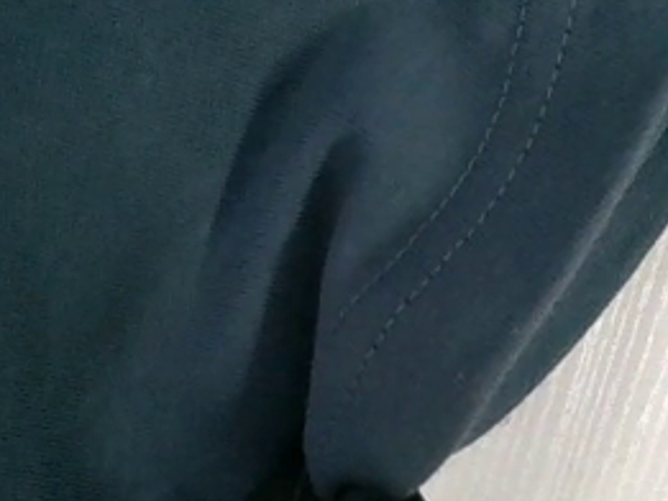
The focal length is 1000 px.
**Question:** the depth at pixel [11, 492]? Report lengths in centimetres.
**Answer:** 13.8 cm

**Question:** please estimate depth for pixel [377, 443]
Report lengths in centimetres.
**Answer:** 14.2 cm

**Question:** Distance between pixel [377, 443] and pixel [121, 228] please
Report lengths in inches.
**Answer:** 1.8 in

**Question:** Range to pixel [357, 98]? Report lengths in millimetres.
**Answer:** 139 mm

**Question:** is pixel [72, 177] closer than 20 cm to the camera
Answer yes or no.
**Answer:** yes

